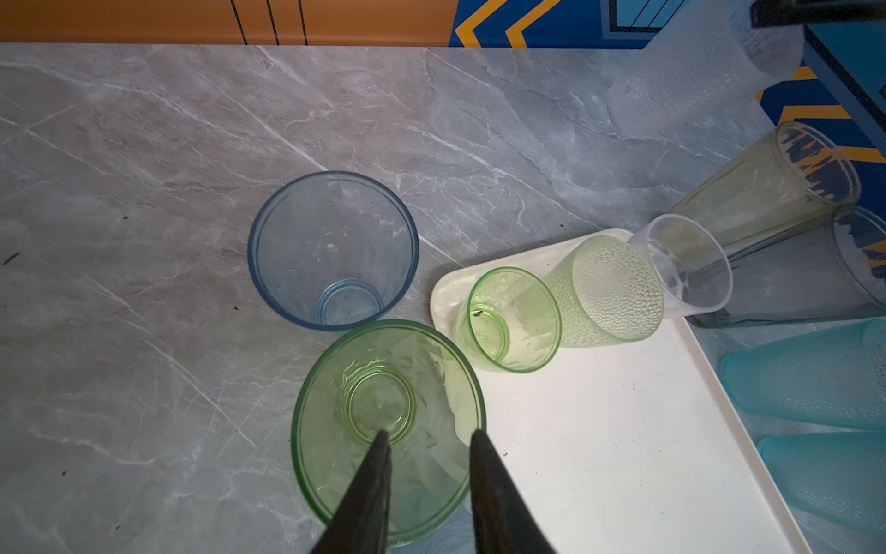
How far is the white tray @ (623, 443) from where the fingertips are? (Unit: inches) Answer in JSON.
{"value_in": 11.2}
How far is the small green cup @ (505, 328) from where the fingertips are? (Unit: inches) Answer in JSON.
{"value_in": 8.6}
